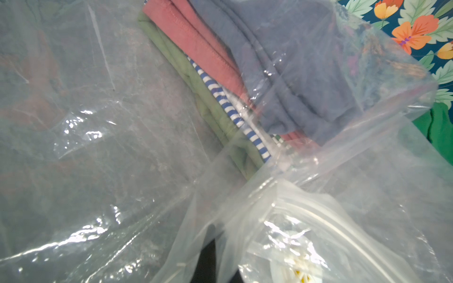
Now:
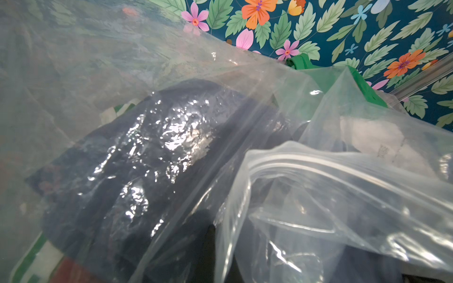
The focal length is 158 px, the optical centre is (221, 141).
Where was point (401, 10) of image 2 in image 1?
out of view
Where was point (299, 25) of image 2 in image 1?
[445, 68]
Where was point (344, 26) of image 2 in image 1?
out of view
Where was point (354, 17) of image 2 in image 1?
out of view
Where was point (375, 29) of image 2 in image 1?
out of view
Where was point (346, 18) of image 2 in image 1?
out of view
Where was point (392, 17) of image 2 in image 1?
out of view
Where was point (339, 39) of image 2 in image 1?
out of view
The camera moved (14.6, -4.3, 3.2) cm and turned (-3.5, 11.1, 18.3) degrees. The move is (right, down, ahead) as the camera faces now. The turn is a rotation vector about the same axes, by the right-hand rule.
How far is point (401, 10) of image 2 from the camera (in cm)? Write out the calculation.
In image 1: out of view, so can't triangulate
Estimated depth ≈ 35.0 cm
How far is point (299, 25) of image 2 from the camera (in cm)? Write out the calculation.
In image 1: (445, 68)
Lens distortion: small, but non-square pixels can throw off triangulation
Estimated depth ≈ 36.2 cm
